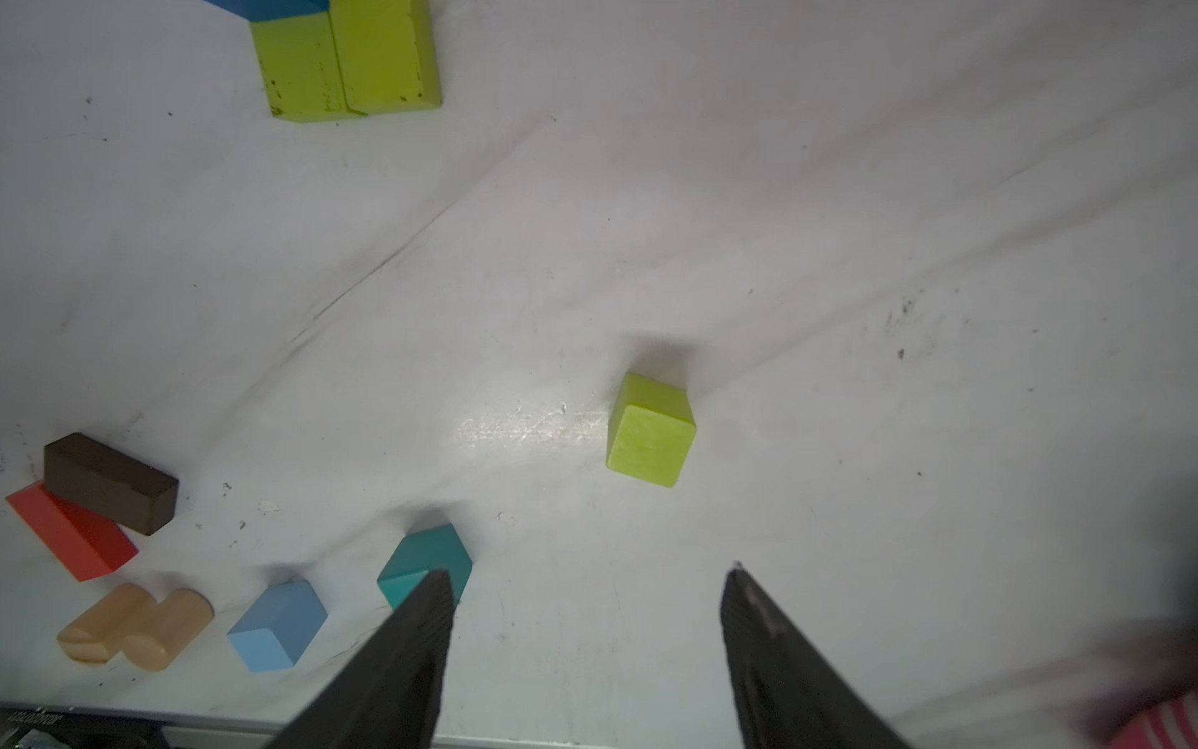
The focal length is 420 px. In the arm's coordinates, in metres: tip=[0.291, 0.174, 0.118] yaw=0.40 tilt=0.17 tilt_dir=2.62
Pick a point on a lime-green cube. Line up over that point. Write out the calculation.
Lime-green cube: at (651, 427)
Where the gripper would land: (605, 392)
Offset right in the picture ≈ 0.020 m
Offset up in the picture ≈ 0.000 m
Picture right, in the arm's axes = (cos(yaw), sin(yaw)) = (cos(0.40), sin(0.40)) = (0.921, 0.389)
Picture up, in the arm's axes = (-sin(yaw), cos(yaw)) = (-0.389, 0.921)
Move = offset right × picture right + offset up × picture up = 0.020 × (0.921, 0.389) + 0.000 × (-0.389, 0.921) = (0.018, 0.008) m
Target = tip + move = (0.291, 0.174) + (0.018, 0.008) = (0.309, 0.182) m
Length of the move = √(0.018² + 0.008²) = 0.01970 m
Lined up already (within 0.02 m)? 0.01970 < 0.02, so yes
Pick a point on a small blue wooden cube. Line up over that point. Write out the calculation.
Small blue wooden cube: at (272, 633)
Where the gripper would land: (605, 392)
Offset right in the picture ≈ -0.180 m
Offset up in the picture ≈ -0.129 m
Picture right, in the arm's axes = (cos(yaw), sin(yaw)) = (cos(0.40), sin(0.40)) = (0.921, 0.389)
Picture up, in the arm's axes = (-sin(yaw), cos(yaw)) = (-0.389, 0.921)
Move = offset right × picture right + offset up × picture up = -0.180 × (0.921, 0.389) + (-0.129) × (-0.389, 0.921) = (-0.116, -0.189) m
Target = tip + move = (0.291, 0.174) + (-0.116, -0.189) = (0.175, -0.015) m
Length of the move = √((-0.116)² + (-0.189)²) = 0.222 m
Lined up already (within 0.02 m)? 0.222 ≥ 0.02, so no
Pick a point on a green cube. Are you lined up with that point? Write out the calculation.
Green cube: at (380, 29)
Where the gripper would land: (605, 392)
Offset right in the picture ≈ -0.077 m
Offset up in the picture ≈ 0.131 m
Picture right, in the arm's axes = (cos(yaw), sin(yaw)) = (cos(0.40), sin(0.40)) = (0.921, 0.389)
Picture up, in the arm's axes = (-sin(yaw), cos(yaw)) = (-0.389, 0.921)
Move = offset right × picture right + offset up × picture up = -0.077 × (0.921, 0.389) + 0.131 × (-0.389, 0.921) = (-0.122, 0.091) m
Target = tip + move = (0.291, 0.174) + (-0.122, 0.091) = (0.169, 0.265) m
Length of the move = √((-0.122)² + 0.091²) = 0.152 m
Lined up (within 0.02 m)? 0.152 ≥ 0.02, so no
